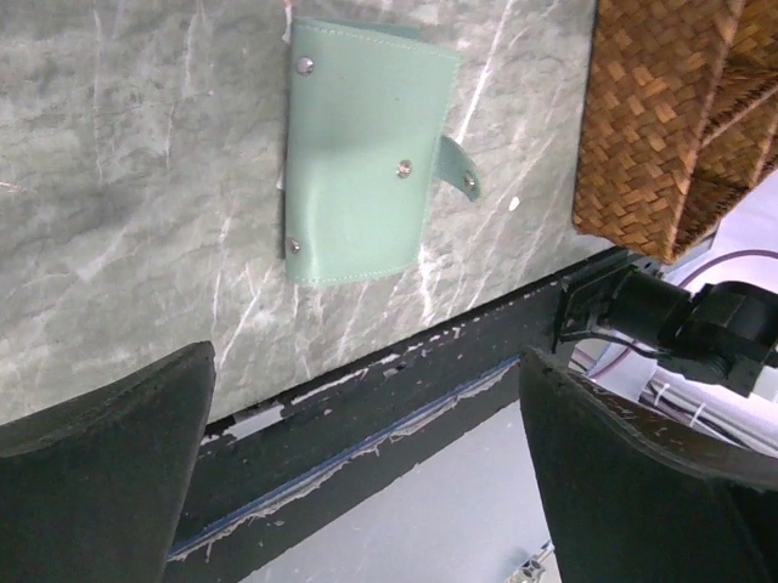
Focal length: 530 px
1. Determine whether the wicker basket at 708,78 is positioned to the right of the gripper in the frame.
Yep
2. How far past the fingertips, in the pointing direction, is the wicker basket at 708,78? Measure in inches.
7.8
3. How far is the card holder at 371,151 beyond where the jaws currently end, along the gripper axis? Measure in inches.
4.1
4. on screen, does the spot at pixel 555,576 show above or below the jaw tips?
Below
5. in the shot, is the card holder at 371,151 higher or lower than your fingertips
Higher
